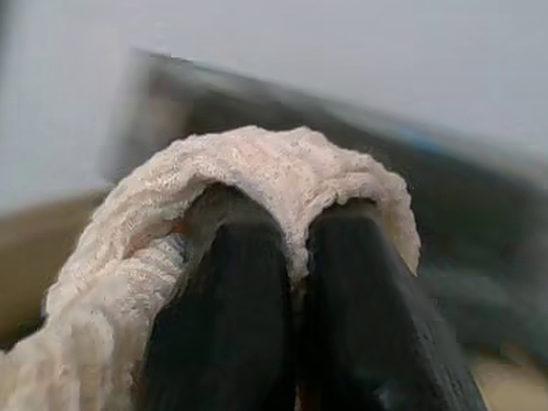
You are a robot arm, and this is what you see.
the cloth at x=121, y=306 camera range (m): 0.076
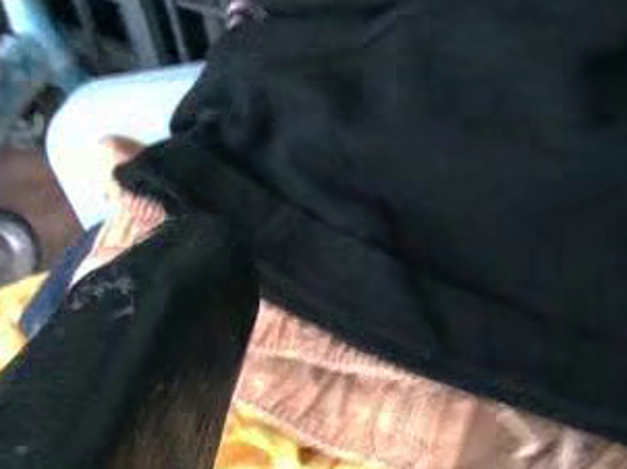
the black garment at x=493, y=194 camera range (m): 0.205
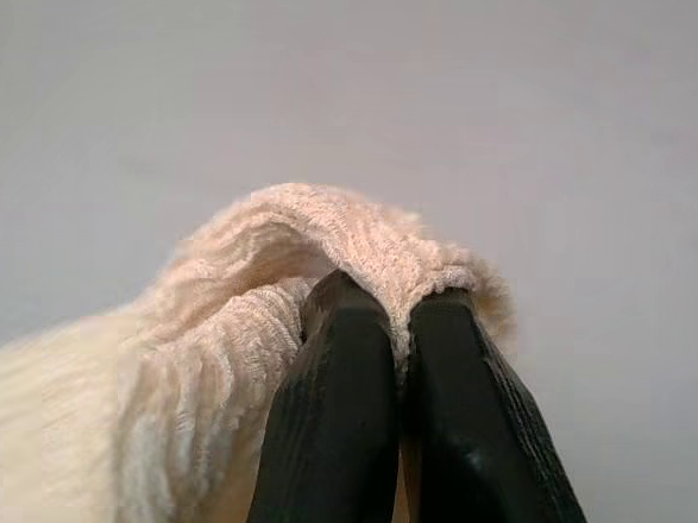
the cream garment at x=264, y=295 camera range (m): 0.093
